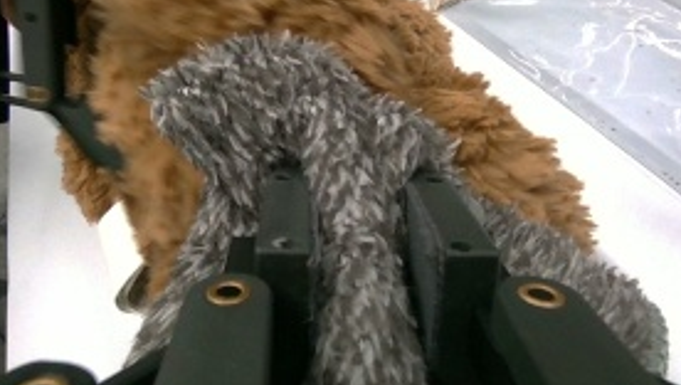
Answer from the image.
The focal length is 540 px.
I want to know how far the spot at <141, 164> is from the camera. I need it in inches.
It's about 5.6 inches away.
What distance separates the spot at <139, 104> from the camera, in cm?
Its depth is about 14.8 centimetres.
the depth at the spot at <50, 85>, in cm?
15.8 centimetres from the camera.
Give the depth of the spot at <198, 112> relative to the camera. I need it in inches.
It's about 3.9 inches away.
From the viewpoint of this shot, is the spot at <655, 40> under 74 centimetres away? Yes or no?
yes
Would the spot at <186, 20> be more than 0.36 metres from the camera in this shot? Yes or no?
no
